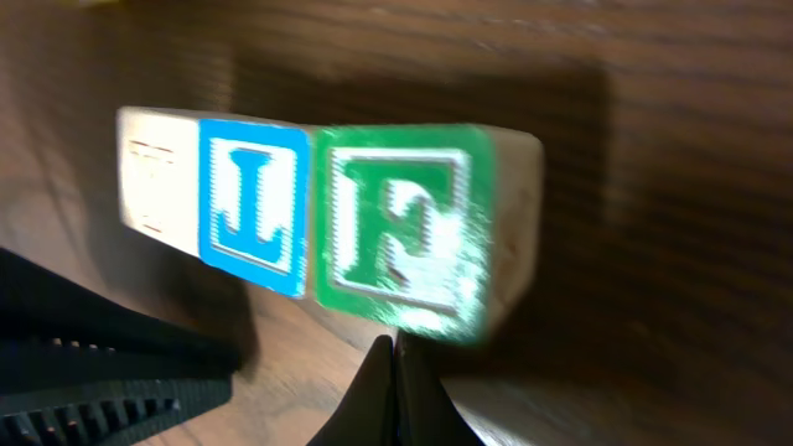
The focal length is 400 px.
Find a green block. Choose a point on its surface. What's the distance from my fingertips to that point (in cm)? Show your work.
Where the fingertips would meet: pixel (391, 368), depth ≈ 9.5 cm
Green block: pixel (403, 186), depth ≈ 5.5 cm
Ahead = object depth - fingertip depth = 5.5 - 9.5 = -4.0 cm
Right of the fingertips ≈ 0.2 cm
Down from the fingertips ≈ -4.0 cm
Straight-line distance = √(ahead² + right² + down²) = √((-4.0)² + 0.2² + (-4.0)²) = 5.7 cm
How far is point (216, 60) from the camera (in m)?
0.12
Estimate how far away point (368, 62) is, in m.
0.09
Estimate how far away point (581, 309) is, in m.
0.07
